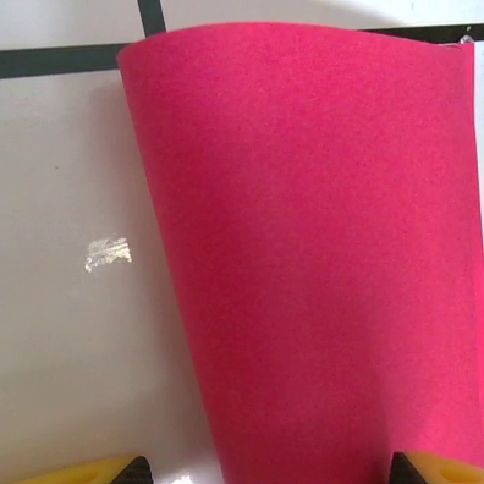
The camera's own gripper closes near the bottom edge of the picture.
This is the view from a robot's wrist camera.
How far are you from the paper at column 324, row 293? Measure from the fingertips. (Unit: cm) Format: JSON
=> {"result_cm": 3.8}
